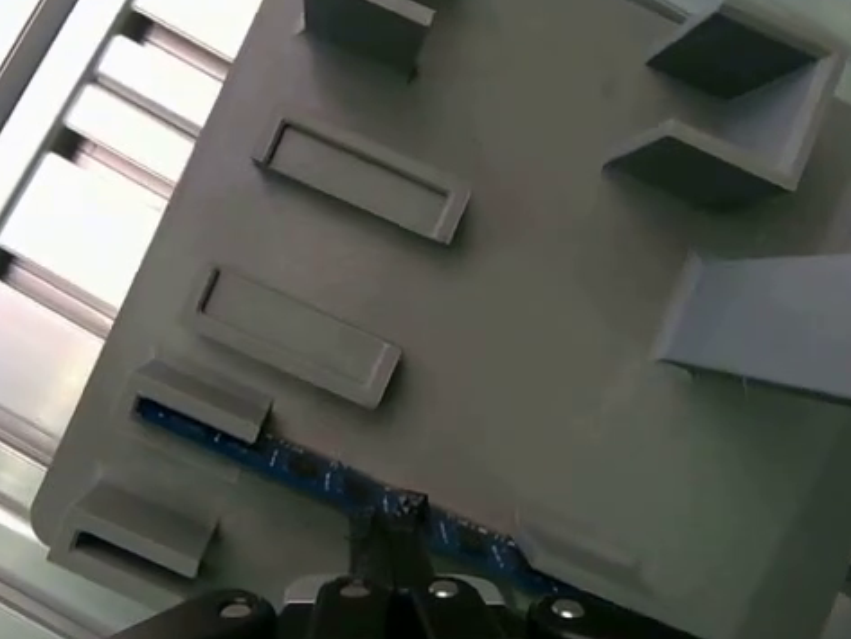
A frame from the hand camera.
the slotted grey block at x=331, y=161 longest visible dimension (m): 0.056
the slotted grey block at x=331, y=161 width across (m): 0.018
